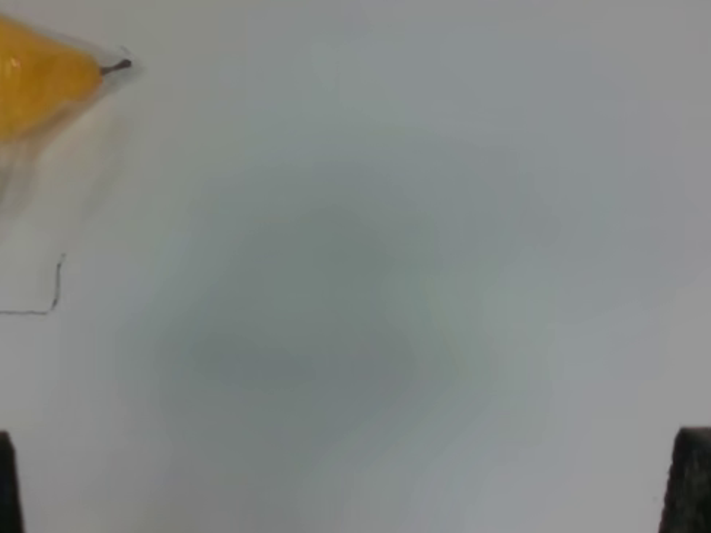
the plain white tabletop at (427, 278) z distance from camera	49.2 cm
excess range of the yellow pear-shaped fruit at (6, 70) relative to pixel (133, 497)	10.1 cm
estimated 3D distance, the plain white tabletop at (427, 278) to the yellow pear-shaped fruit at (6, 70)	26.5 cm
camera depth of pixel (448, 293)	48.6 cm
